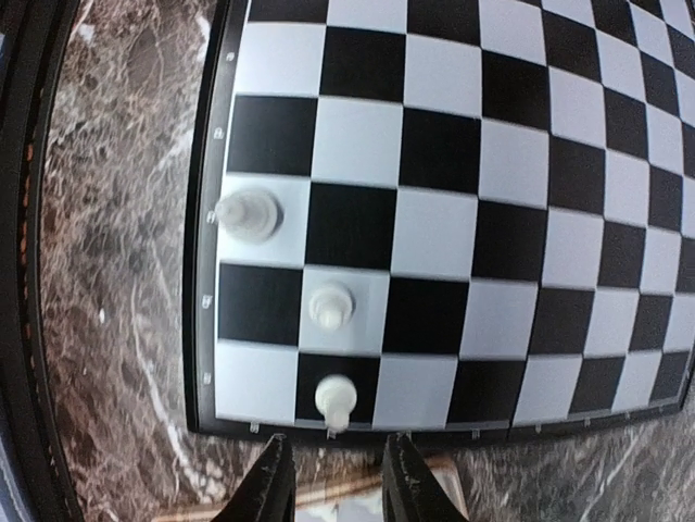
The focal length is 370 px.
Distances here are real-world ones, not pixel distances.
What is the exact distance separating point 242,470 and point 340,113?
0.166 m

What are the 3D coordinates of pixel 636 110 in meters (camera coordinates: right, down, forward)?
(0.146, -0.074, 0.131)

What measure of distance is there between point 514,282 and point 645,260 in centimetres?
8.0

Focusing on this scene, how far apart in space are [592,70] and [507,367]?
0.462 feet

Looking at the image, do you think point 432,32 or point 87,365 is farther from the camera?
point 87,365

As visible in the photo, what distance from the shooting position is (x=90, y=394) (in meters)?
0.154

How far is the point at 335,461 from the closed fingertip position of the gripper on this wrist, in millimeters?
79

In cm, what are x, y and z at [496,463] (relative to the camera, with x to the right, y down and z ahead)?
(8.4, 10.6, 16.3)

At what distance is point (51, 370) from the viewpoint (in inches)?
5.98

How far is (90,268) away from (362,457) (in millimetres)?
156

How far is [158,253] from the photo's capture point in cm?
14.8

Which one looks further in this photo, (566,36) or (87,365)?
(87,365)

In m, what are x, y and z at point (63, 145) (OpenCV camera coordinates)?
(-0.133, -0.057, 0.141)

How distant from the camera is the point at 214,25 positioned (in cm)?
12.5

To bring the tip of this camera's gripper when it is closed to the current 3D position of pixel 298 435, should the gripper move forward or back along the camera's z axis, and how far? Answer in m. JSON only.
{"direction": "forward", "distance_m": 0.047}

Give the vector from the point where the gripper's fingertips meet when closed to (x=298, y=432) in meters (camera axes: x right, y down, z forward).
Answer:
(-0.016, 0.017, 0.047)

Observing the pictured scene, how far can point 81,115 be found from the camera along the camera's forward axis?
140mm

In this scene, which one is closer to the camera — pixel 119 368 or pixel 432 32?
pixel 432 32

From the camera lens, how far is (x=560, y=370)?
0.142 m

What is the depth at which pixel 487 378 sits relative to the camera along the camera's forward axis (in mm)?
141

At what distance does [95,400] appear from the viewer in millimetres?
154

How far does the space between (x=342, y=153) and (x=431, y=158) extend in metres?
0.033

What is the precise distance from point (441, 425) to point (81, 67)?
0.779ft

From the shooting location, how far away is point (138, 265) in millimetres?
148

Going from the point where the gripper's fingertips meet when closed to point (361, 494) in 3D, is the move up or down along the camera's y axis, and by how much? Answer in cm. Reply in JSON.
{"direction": "down", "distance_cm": 5.3}
